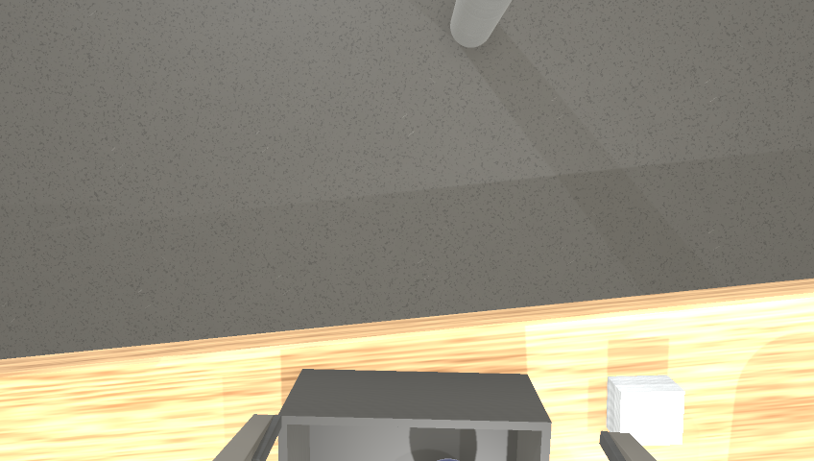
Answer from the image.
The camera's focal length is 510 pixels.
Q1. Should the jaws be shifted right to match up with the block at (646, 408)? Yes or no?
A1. yes

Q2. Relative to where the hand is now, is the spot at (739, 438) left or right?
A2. Going by the photo, right.

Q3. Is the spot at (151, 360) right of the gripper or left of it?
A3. Left!

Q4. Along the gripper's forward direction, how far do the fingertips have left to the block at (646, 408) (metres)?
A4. Still 0.115 metres.

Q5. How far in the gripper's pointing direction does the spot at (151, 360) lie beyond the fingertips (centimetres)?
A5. The spot at (151, 360): 13.4 centimetres.

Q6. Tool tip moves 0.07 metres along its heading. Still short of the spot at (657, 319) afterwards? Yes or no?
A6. yes

